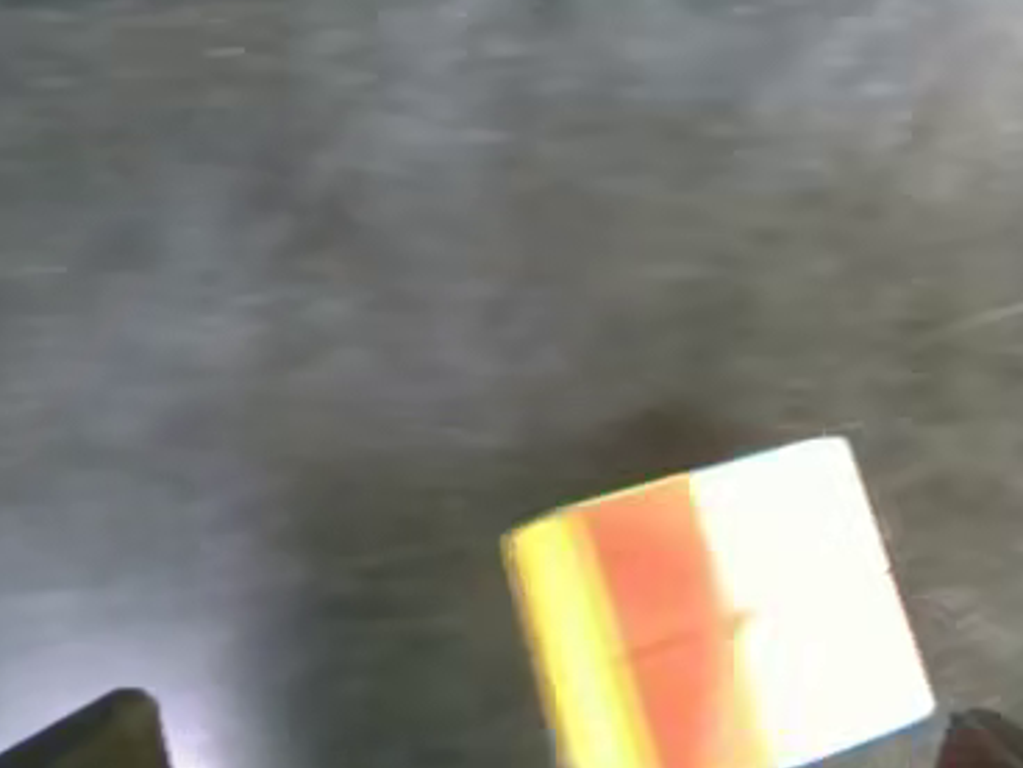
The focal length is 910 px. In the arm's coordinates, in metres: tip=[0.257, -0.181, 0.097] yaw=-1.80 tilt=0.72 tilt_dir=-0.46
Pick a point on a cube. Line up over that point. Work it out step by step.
Cube: at (718, 621)
Going straight down, the gripper lands at: (466, 672)
Error right in the image ≈ 0.036 m
Error up in the image ≈ 0.012 m
Image right, in the arm's axes = (cos(yaw), sin(yaw)) = (cos(-1.80), sin(-1.80)) = (-0.227, -0.974)
Image up, in the arm's axes = (-sin(yaw), cos(yaw)) = (0.974, -0.227)
Move = error right × image right + error up × image up = 0.036 × (-0.227, -0.974) + 0.012 × (0.974, -0.227) = (0.004, -0.038) m
Goal = tip + move = (0.257, -0.181) + (0.004, -0.038) = (0.261, -0.219) m
Length of the move = √(0.004² + (-0.038)²) = 0.038 m
Lined up before moving (within 0.02 m)? 0.038 ≥ 0.02, so no
